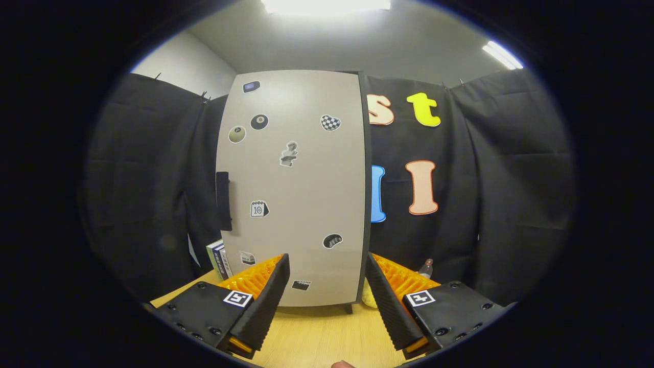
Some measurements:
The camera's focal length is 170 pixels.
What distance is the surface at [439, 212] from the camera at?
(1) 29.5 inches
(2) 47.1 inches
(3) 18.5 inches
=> 1
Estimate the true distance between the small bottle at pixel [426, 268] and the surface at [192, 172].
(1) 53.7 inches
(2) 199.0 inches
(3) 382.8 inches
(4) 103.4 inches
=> 1
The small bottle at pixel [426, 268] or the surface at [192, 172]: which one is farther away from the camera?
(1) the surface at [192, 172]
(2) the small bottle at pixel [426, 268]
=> 1
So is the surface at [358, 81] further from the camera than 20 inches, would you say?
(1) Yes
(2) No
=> 2
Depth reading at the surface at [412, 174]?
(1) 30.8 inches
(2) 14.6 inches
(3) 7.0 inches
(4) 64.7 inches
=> 1
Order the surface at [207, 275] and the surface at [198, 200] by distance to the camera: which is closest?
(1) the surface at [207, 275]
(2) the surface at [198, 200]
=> 1
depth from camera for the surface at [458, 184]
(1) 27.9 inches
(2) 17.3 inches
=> 1
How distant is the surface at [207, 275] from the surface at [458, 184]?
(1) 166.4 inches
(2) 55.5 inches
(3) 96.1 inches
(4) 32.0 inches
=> 2
